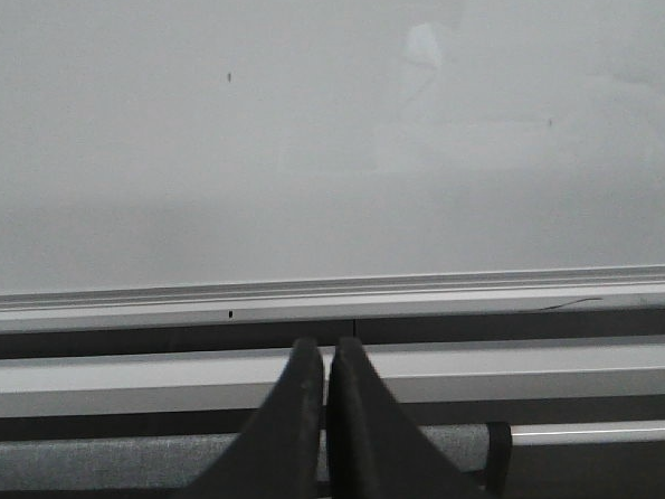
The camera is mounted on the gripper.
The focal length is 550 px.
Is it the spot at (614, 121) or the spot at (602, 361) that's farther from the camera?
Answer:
the spot at (602, 361)
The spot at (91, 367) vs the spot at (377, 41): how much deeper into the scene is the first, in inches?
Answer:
3.5 inches
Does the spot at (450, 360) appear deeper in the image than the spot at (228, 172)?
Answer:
yes
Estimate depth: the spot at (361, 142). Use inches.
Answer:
8.0 inches
